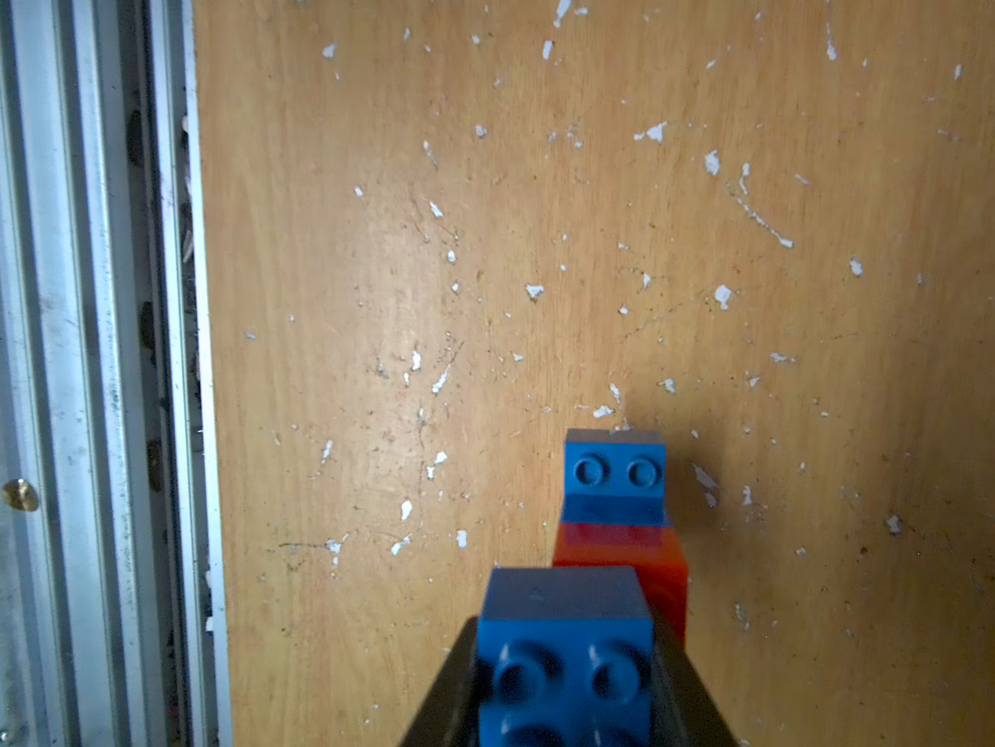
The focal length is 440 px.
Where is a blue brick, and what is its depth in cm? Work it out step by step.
Pixel: (566, 627)
Edges: (489, 675), (648, 675)
Apparent size = 648 - 489 = 159 px
Physical size ~ 2.7 cm
Distance from the camera = focal length * physical size / apparent size = 440 * 2.7 / 159 = 7.5 cm
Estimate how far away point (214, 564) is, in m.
0.244
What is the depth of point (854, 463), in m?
0.185
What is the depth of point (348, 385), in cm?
20.3
